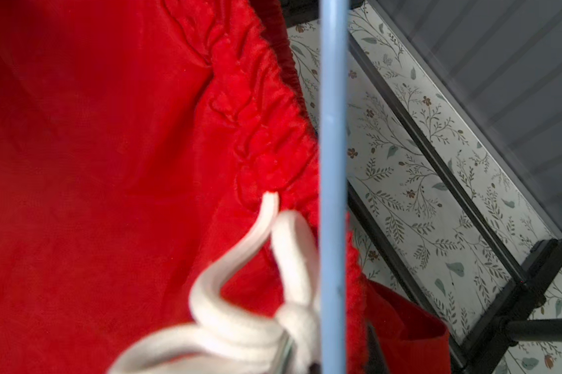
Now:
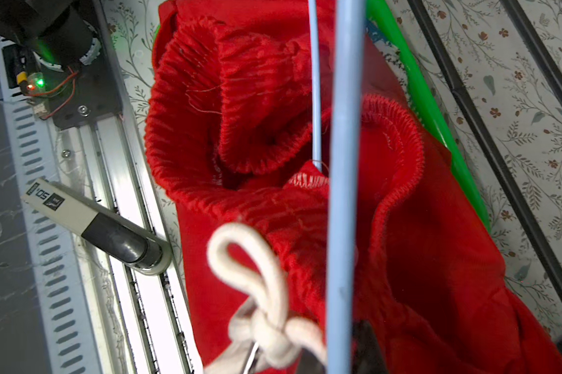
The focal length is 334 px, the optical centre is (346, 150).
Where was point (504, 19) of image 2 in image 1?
[351, 62]
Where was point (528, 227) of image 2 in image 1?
[392, 264]
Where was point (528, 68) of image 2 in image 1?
[377, 105]
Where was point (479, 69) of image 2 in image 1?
hidden
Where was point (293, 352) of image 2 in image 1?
moved
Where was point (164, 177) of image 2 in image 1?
moved
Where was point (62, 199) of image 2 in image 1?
out of view
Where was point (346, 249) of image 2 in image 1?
moved
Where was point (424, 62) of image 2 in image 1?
hidden
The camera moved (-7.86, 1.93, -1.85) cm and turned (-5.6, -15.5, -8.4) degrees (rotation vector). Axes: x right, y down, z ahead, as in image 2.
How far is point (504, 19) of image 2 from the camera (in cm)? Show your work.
In image 1: (351, 62)
Lens distortion: small, but non-square pixels can throw off triangulation
Depth by eye ≈ 55.5 cm
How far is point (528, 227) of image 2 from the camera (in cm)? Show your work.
In image 1: (392, 264)
Lens distortion: small, but non-square pixels can throw off triangulation
Depth by eye ≈ 42.4 cm
